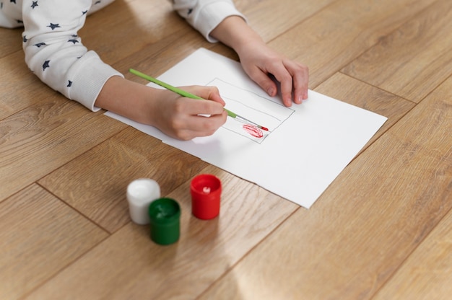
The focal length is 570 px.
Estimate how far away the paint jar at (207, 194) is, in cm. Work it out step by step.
Edges: (205, 173), (205, 220)
Actual size: about 6.9 cm
Size in pixels = 220 - 173 = 47 px
Depth = focal length * actual size / size in pixels = 570 * 6.9 / 47 = 83.7 cm
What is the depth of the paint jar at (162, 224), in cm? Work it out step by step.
Edges: (164, 197), (164, 245)
Actual size: about 6.8 cm
Size in pixels = 245 - 197 = 48 px
Depth = focal length * actual size / size in pixels = 570 * 6.8 / 48 = 80.8 cm
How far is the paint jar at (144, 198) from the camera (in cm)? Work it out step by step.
Edges: (143, 178), (143, 224)
Actual size: about 6.8 cm
Size in pixels = 224 - 178 = 46 px
Depth = focal length * actual size / size in pixels = 570 * 6.8 / 46 = 84.3 cm
